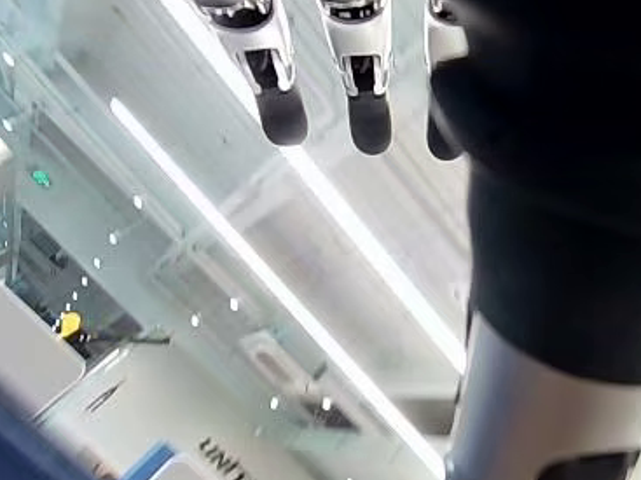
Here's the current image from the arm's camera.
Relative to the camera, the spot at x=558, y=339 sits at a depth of 47 millimetres.
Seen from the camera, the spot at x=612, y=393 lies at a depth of 48 millimetres.
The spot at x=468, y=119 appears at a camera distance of 47 millimetres.
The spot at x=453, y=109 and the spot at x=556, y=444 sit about 37 millimetres from each other.
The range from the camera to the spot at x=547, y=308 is 47 millimetres.
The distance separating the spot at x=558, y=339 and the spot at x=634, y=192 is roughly 16 millimetres.
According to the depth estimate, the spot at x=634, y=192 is 38 millimetres from the camera.
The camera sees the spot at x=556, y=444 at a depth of 53 millimetres.
